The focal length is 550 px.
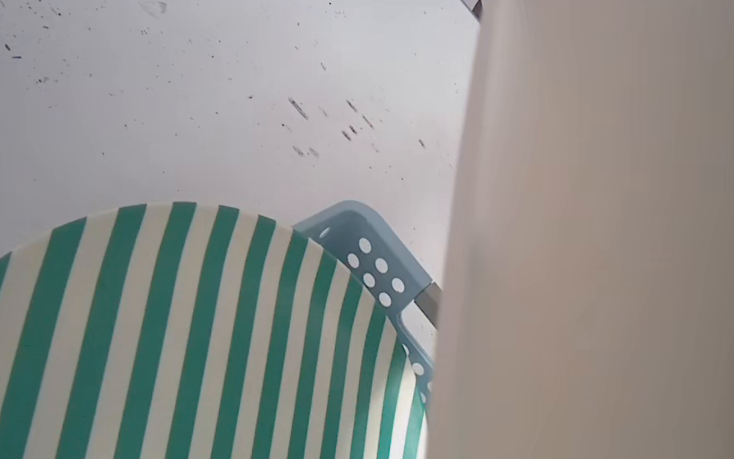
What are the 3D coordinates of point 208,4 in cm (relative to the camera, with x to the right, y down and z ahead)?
(-12.9, -17.0, 49.8)

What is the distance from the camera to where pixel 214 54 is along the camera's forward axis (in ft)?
1.554

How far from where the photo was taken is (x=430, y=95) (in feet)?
1.929

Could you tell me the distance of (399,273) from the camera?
0.329m

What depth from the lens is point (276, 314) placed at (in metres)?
0.255

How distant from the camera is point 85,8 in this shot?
43.8 centimetres

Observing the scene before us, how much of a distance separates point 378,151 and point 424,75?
138 millimetres

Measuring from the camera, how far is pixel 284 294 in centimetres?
26.0

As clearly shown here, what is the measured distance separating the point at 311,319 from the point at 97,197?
7.11 inches

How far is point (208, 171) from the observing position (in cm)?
41.1

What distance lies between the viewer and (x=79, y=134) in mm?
380

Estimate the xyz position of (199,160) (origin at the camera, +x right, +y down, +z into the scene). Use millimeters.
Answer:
(-118, -42, 412)

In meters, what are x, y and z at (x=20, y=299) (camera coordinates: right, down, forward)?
(-0.121, 0.025, 0.199)

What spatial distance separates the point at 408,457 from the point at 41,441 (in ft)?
0.555

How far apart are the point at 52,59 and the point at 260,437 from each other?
0.989ft

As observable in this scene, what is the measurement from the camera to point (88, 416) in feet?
0.662

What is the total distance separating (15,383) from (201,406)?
6.6cm
